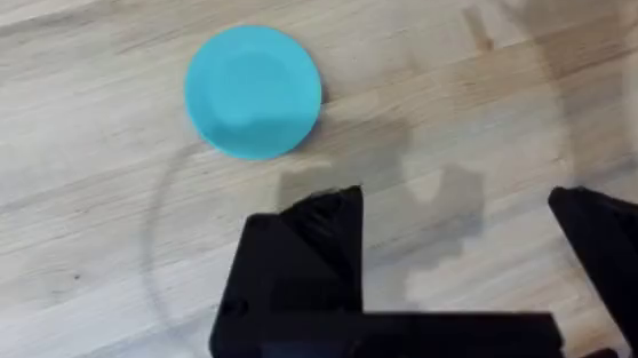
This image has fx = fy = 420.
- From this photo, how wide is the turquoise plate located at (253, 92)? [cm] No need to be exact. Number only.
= 12
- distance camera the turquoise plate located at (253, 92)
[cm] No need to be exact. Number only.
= 36
